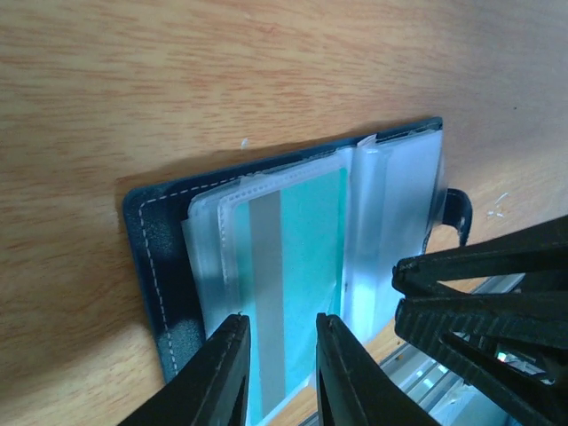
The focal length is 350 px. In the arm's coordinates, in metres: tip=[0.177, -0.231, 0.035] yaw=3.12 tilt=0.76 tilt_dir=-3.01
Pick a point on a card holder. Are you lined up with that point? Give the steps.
Card holder: at (154, 209)
Spot straight below the gripper: (249, 308)
Gap right in the image: about -0.022 m
Gap up in the image: about 0.035 m
Image right, in the arm's axes = (cos(yaw), sin(yaw)) = (cos(3.12), sin(3.12)) = (-1.000, 0.022)
Image up, in the arm's axes = (-sin(yaw), cos(yaw)) = (-0.022, -1.000)
Move = gap right * image right + gap up * image up = -0.022 * (-1.000, 0.022) + 0.035 * (-0.022, -1.000) = (0.021, -0.035) m
Goal = tip + move = (0.177, -0.231) + (0.021, -0.035) = (0.198, -0.266) m
Length of the move = sqrt(0.021^2 + (-0.035)^2) = 0.041 m
Lined up (within 0.02 m)? 0.041 >= 0.02, so no
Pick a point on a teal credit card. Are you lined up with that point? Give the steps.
Teal credit card: at (288, 230)
Spot straight below the gripper: (249, 308)
Gap right in the image: about 0.017 m
Gap up in the image: about 0.021 m
Image right, in the arm's axes = (cos(yaw), sin(yaw)) = (cos(3.12), sin(3.12)) = (-1.000, 0.022)
Image up, in the arm's axes = (-sin(yaw), cos(yaw)) = (-0.022, -1.000)
Move = gap right * image right + gap up * image up = 0.017 * (-1.000, 0.022) + 0.021 * (-0.022, -1.000) = (-0.017, -0.021) m
Goal = tip + move = (0.177, -0.231) + (-0.017, -0.021) = (0.160, -0.252) m
Length of the move = sqrt((-0.017)^2 + (-0.021)^2) = 0.027 m
Lined up (within 0.02 m)? 0.027 >= 0.02, so no
